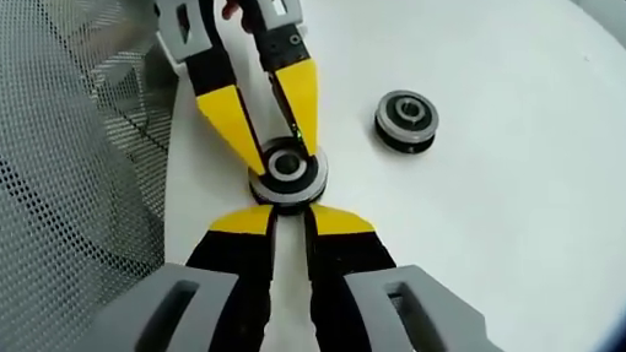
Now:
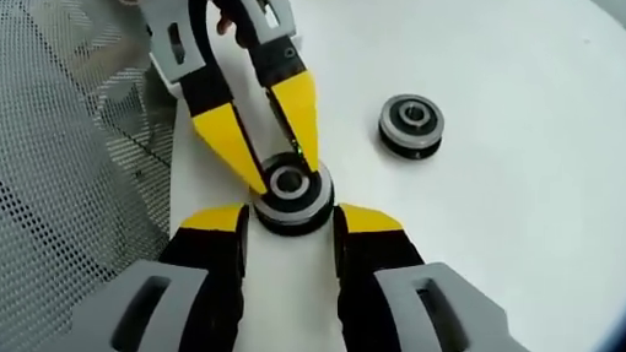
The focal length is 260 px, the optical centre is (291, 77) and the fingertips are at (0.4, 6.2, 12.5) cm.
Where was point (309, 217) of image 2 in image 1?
[303, 200]
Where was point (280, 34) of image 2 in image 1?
[287, 22]
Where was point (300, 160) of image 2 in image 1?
[298, 144]
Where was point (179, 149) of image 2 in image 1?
[178, 129]
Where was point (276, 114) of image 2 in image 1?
[278, 99]
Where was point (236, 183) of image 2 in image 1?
[235, 164]
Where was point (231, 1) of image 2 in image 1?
out of view
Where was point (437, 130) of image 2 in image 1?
[431, 127]
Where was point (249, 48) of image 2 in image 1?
[255, 33]
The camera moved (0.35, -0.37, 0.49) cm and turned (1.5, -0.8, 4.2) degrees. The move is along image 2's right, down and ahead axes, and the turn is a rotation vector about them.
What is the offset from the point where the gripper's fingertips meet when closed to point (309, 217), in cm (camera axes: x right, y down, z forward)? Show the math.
Match in image 1: (303, 200)
Lens distortion: too large to triangulate
Depth by eye: about 10.9 cm
Right of the camera: about 0.8 cm
Down from the camera: about 6.5 cm
Offset = (right, down, depth) - fingertips = (0.8, 6.5, 10.9) - (0.4, 6.2, 12.5) = (0.4, 0.3, -1.6) cm
Is that point where the fingertips would close? yes
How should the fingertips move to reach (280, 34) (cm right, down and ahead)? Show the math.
Match in image 1: (287, 22)
Lens distortion: small
Without the rotation = (287, 22) rotated by (-1.5, 0.8, -4.2) degrees = (287, 29)
Parallax in x = 287 - 280 = 7 px, too small to triangulate
Depth by eye: about 13.2 cm
Right of the camera = (x - centre x) * depth / focal length = (280 - 291) * 13.2 / 260 = -0.6 cm
Down from the camera = (y - centre y) * depth / focal length = (34 - 77) * 13.2 / 260 = -2.2 cm
Offset = (right, down, depth) - fingertips = (-0.6, -2.2, 13.2) - (0.4, 6.2, 12.5) = (-1.0, -8.4, 0.7) cm
Is that point where the fingertips would close? no
